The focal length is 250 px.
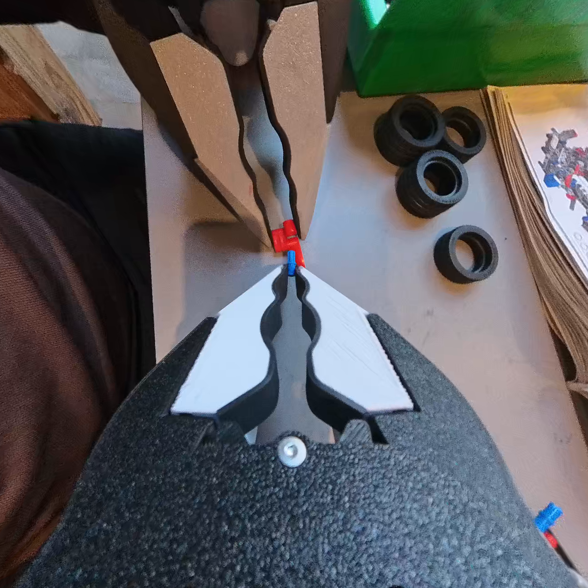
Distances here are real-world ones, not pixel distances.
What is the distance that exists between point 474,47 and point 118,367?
364mm

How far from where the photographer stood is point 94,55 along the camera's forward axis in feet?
2.826

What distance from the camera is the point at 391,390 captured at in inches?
2.72

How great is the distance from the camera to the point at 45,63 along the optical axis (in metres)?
0.587

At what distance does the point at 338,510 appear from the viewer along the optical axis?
0.143ft

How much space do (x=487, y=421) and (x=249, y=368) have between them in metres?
0.195

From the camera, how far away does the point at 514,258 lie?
20.1cm

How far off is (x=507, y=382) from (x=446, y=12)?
24.2 cm

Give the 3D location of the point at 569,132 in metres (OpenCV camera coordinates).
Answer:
(0.240, -0.141, 0.215)

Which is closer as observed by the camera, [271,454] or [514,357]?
[271,454]

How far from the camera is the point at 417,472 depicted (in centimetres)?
4.9

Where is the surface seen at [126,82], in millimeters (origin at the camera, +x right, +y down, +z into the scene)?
(-591, -747, 870)

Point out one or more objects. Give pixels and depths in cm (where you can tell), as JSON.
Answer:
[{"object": "green box", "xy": [477, 47], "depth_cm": 17.3}, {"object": "small blue pin", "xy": [291, 261]}, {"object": "open instruction booklet", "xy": [540, 206], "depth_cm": 19.2}]

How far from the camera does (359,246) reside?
0.179m

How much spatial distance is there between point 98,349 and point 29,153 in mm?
222

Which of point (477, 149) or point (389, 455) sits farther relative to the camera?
point (477, 149)

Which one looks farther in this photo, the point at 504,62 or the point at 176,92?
the point at 504,62

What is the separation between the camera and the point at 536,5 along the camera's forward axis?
5.91 inches
